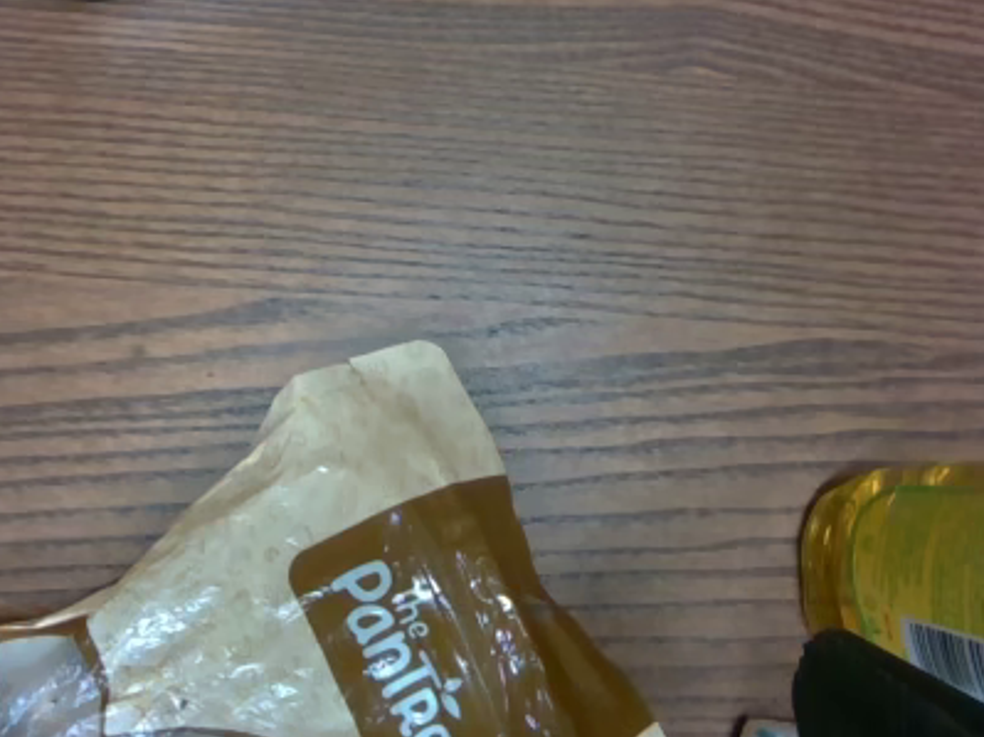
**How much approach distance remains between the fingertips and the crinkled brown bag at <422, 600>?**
7.0 cm

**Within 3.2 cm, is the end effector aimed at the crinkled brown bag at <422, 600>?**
No

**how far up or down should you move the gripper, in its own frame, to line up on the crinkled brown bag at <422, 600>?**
4.9 cm down

